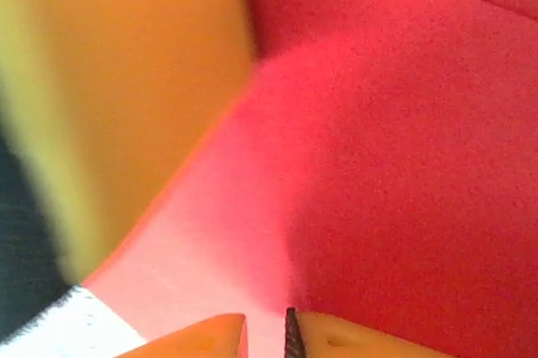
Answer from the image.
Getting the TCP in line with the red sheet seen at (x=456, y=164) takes 2.3 centimetres to the right and 3.8 centimetres up.
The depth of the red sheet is 6.9 centimetres.
